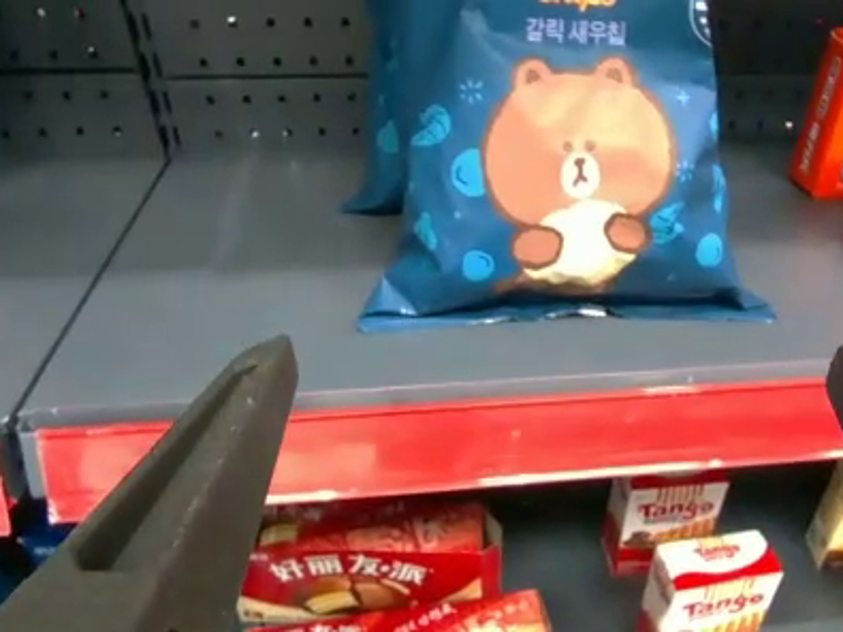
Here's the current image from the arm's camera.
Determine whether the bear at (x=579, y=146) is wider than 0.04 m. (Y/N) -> Y
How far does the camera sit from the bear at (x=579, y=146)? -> 29.8 cm
